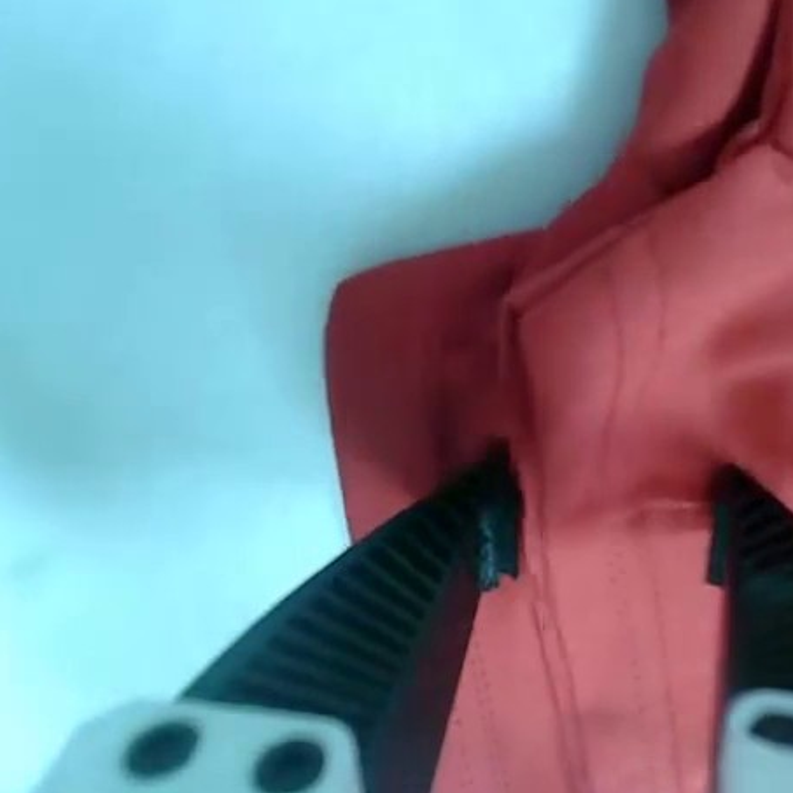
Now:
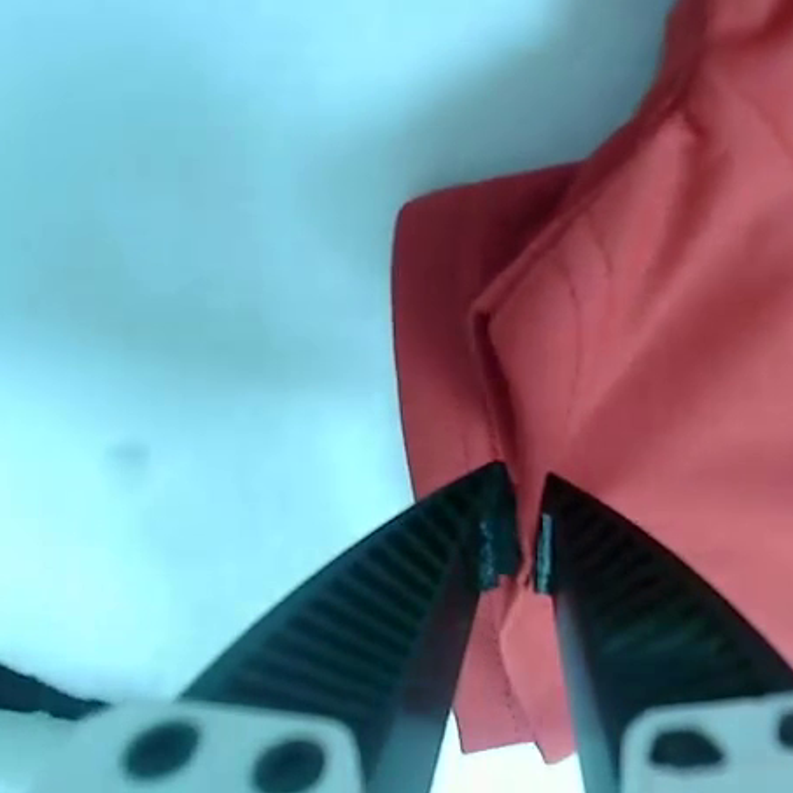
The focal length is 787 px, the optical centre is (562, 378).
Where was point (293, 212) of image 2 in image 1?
[211, 292]
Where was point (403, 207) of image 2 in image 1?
[343, 281]
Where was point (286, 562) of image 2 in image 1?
hidden
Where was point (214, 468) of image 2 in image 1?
[127, 578]
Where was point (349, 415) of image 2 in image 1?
[281, 516]
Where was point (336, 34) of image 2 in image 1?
[257, 94]
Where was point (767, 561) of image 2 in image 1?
hidden
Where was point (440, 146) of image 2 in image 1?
[379, 216]
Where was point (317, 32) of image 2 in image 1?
[235, 92]
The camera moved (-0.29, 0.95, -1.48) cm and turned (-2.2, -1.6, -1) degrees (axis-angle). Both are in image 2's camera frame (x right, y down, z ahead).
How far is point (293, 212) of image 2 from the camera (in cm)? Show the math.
Match in image 1: (211, 292)
Lens distortion: small
Without the rotation = (211, 292) rotated by (2.2, 1.6, 1) degrees = (237, 257)
Disparity in x = 237 - 293 = -56 px
Pixels from centre = 237 - 562 = -325 px
Depth = (focal length * move right - pixels from centre * move ahead) / disparity = (787 * (-0.29) - (-325) * (-1.48)) / (-56) = (-228.23 - 481) / (-56) = -709.23 / (-56) = 12.7 cm
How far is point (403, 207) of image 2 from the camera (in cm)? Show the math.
Match in image 1: (343, 281)
Lens distortion: small
Without the rotation = (343, 281) rotated by (2.2, 1.6, 1) degrees = (367, 247)
Disparity in y = 247 - 207 = 40 px
Pixels from centre = 247 - 378 = -131 px
Depth = (focal length * move down - pixels from centre * move ahead) / disparity = (787 * 0.95 - (-131) * (-1.48)) / 40 = (747.65 - 193.88) / 40 = 553.77 / 40 = 13.8 cm
